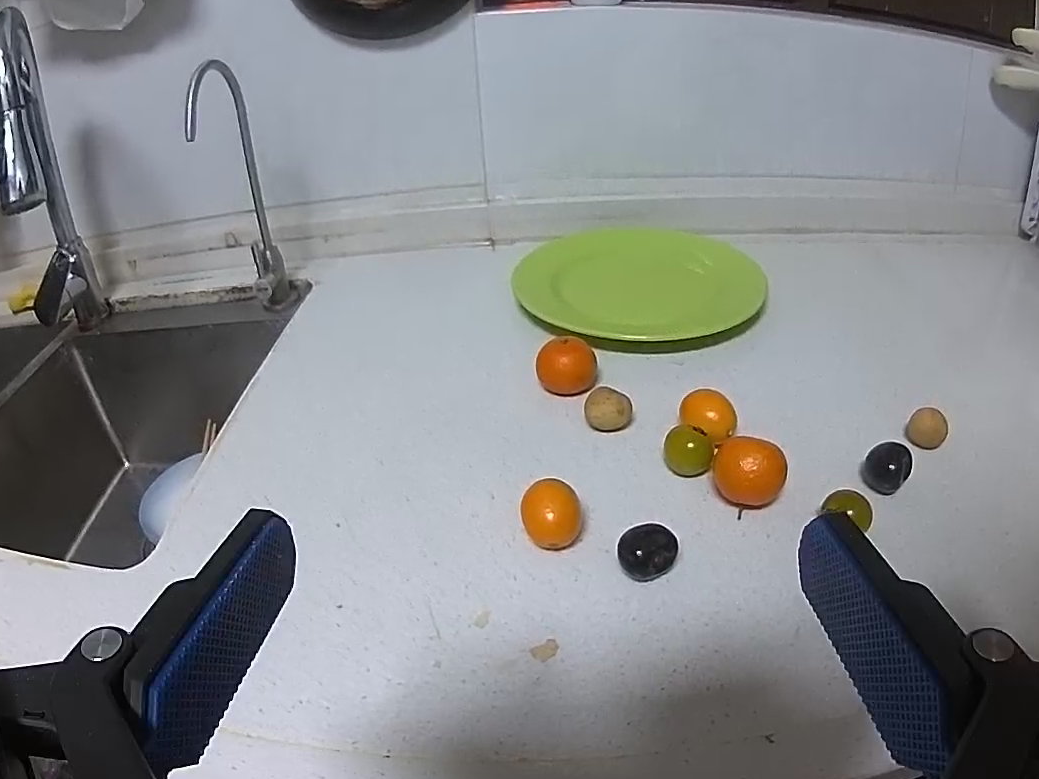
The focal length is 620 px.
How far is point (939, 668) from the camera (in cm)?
6.1
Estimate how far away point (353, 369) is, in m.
0.451
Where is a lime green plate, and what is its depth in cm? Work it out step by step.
Pixel: (629, 287)
Endpoints: (512, 285), (766, 285)
Size in pixels = 766 - 512 = 254 px
Physical size ≈ 21.8 cm
Depth = focal length × physical size / size in pixels = 620 × 21.8 / 254 = 53.2 cm
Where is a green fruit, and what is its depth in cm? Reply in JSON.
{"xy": [690, 449], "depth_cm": 32.7}
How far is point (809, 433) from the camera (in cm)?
35.9
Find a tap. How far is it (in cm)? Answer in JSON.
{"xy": [273, 287], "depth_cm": 56.5}
